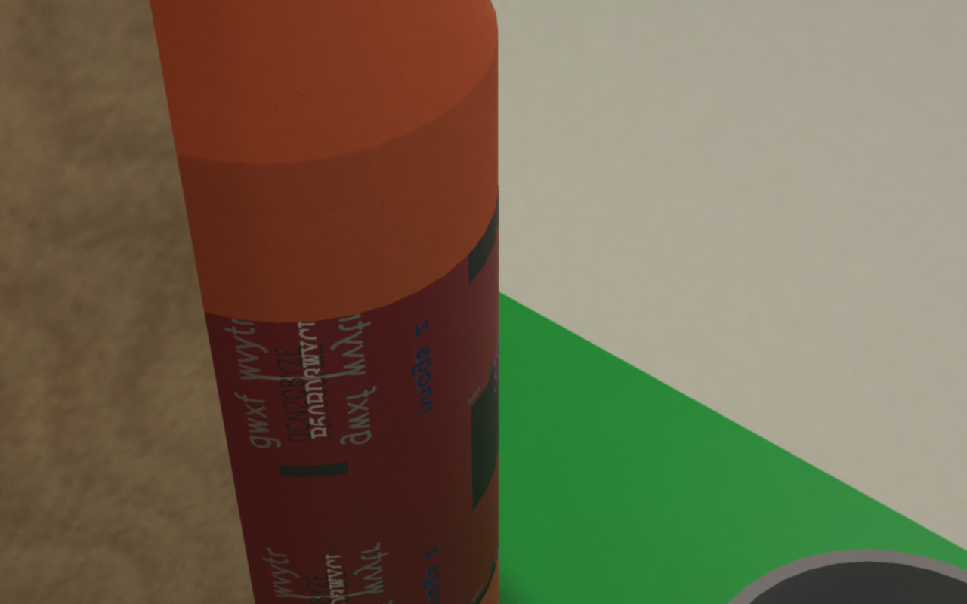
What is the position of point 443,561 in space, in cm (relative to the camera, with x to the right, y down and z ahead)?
(-0.9, 5.6, 34.3)

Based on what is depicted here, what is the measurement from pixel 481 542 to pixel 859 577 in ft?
0.282

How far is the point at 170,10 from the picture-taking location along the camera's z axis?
251mm

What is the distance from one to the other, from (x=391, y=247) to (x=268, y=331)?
0.028 meters

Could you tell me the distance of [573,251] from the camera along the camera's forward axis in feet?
5.484

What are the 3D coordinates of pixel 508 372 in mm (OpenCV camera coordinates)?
(7, 21, 481)

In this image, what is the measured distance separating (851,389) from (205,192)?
132.5cm

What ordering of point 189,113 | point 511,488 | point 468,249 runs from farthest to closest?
point 511,488 > point 468,249 > point 189,113

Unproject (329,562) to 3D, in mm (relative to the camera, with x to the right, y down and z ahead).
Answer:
(-32, 54, 327)

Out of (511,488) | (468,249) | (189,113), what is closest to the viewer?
(189,113)

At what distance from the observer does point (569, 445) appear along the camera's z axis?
0.459 m

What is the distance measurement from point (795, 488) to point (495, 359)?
14.9 centimetres

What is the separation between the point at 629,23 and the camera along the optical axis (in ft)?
6.520

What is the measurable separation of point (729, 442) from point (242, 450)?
7.63 inches

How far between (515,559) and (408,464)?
0.402ft

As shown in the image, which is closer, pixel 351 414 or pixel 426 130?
pixel 426 130

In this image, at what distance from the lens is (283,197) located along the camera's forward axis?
0.261 meters

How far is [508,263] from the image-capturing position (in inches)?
65.25

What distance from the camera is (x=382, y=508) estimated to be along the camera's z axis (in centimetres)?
31.9

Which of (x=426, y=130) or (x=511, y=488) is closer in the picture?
(x=426, y=130)

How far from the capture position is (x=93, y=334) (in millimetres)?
204

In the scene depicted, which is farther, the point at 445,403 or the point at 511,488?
the point at 511,488

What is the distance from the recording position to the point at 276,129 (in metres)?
0.254
